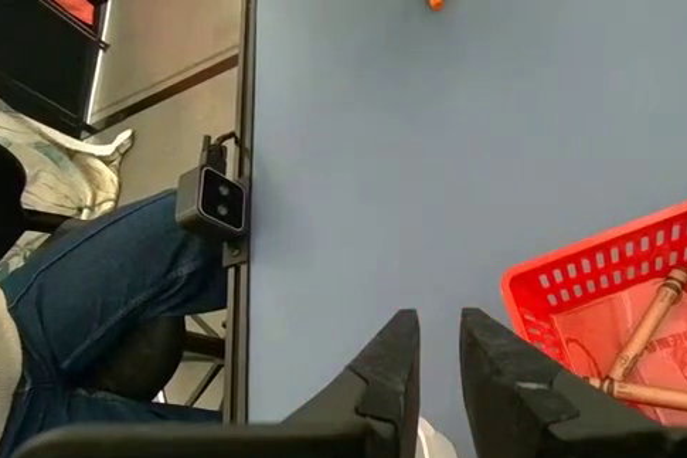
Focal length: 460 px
<question>Teleop check — nudging the hand 0.3 m forward, would it still be short of the red tray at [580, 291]? True or false?</question>
<answer>false</answer>
<question>How much left-right adjustment before the fingers are lined up with the orange crayon at [672, 288]?</question>
<answer>right by 0.129 m</answer>
<question>Would a move to the left bring the gripper in line with the red tray? True or false?</question>
<answer>false</answer>
<question>Work out how far the orange crayon at [672, 288] is from the camera's viewpoint.</question>
<answer>0.231 m</answer>
